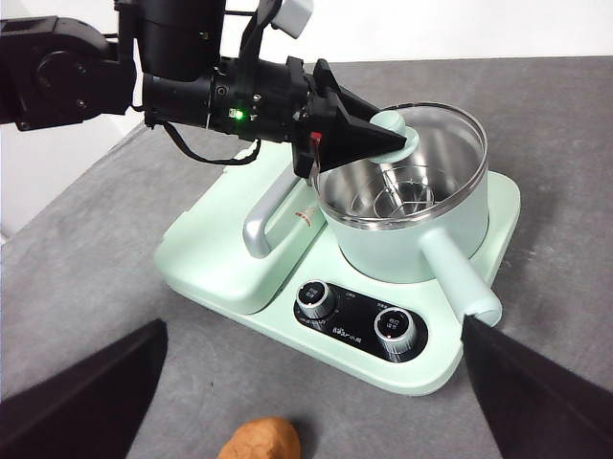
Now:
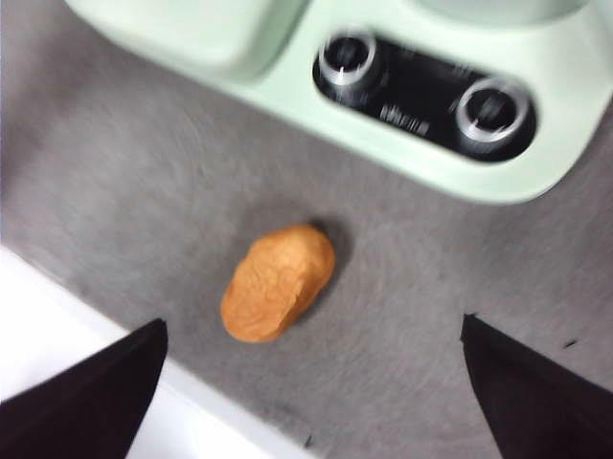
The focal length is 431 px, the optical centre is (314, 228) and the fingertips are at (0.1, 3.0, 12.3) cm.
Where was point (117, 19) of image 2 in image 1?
[180, 274]
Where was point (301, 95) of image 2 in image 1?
[286, 322]
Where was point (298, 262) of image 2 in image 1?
[268, 440]
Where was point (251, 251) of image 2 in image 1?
[235, 434]
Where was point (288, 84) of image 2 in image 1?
[279, 315]
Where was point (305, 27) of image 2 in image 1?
[292, 281]
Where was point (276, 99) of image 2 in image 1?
[271, 325]
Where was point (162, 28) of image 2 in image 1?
[208, 280]
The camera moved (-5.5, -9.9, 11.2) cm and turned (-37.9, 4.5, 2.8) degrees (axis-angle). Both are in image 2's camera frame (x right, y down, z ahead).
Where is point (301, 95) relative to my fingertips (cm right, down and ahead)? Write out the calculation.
Match in image 1: (286, 322)
Lens distortion: small
Without the rotation = (286, 322) rotated by (37.9, -4.5, -2.8) degrees = (244, 23)
Shift in y = 23 - 95 = -72 px
Pixels from centre = 23 - 228 = -205 px
Depth = (focal length · move down - pixels from centre · move ahead) / shift = (431 · (-9.9) - (-205) · 11.2) / (-72) = (-4266.9 - (-2296)) / (-72) = -1970.9 / (-72) = 27.4 cm
Right of the camera = (x - centre x) · depth / focal length = (301 - 314) · 27.4 / 431 = -0.8 cm
Down from the camera = (y - centre y) · depth / focal length = (95 - 228) · 27.4 / 431 = -8.5 cm
Offset = (right, down, depth) - fingertips = (-0.8, -8.5, 27.4) - (0.1, 3.0, 12.3) = (-0.9, -11.5, 15.1) cm
Is that point where the fingertips would close? no
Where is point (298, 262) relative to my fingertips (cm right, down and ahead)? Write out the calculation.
Match in image 1: (268, 440)
Lens distortion: small
Without the rotation = (268, 440) rotated by (37.9, -4.5, -2.8) degrees = (240, 142)
Shift in y = 142 - 262 = -120 px
Pixels from centre = 142 - 228 = -86 px
Depth = (focal length · move down - pixels from centre · move ahead) / shift = (431 · (-9.9) - (-86) · 11.2) / (-120) = (-4266.9 - (-963.2)) / (-120) = -3303.7 / (-120) = 27.5 cm
Right of the camera = (x - centre x) · depth / focal length = (298 - 314) · 27.5 / 431 = -1.0 cm
Down from the camera = (y - centre y) · depth / focal length = (262 - 228) · 27.5 / 431 = 2.2 cm
Offset = (right, down, depth) - fingertips = (-1.0, 2.2, 27.5) - (0.1, 3.0, 12.3) = (-1.1, -0.8, 15.2) cm
Is that point where the fingertips would close? no
